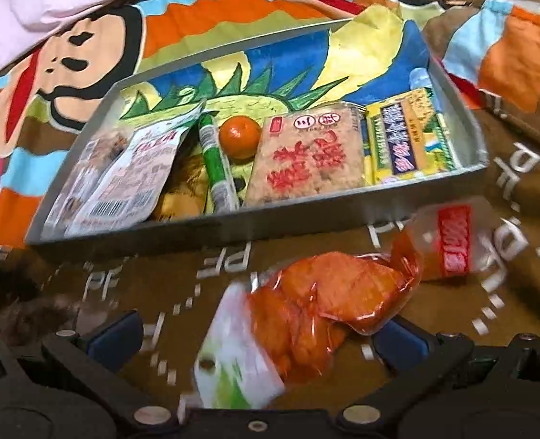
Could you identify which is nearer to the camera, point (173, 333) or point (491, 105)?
point (173, 333)

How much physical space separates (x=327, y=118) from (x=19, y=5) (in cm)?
76.0

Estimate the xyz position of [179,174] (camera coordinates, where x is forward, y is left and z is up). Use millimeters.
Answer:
(266, 69, 34)

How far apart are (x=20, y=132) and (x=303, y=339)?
428 mm

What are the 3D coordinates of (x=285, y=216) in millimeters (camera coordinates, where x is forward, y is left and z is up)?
(200, -9, 1)

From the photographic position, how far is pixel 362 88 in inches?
11.58

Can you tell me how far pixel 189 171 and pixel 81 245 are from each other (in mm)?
102

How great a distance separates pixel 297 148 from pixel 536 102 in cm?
16.8

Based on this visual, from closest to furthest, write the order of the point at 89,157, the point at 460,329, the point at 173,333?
the point at 460,329
the point at 173,333
the point at 89,157

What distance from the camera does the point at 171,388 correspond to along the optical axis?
0.141m

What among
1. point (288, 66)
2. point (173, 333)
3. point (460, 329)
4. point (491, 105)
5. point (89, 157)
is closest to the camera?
point (460, 329)

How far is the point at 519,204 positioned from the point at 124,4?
0.623 metres

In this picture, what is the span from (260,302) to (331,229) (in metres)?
0.067

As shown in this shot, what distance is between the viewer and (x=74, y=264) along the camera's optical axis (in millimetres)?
258

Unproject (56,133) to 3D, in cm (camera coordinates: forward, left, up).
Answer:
(37.1, 26.1, 10.7)

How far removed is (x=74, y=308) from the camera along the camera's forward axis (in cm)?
20.9

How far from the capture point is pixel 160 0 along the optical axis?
1.548 feet

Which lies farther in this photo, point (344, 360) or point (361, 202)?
point (361, 202)

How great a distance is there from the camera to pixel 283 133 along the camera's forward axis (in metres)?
0.252

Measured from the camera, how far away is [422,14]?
338 millimetres

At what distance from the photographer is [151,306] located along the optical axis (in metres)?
0.193

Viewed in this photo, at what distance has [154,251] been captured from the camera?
23.4cm

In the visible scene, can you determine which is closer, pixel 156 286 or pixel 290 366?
pixel 290 366
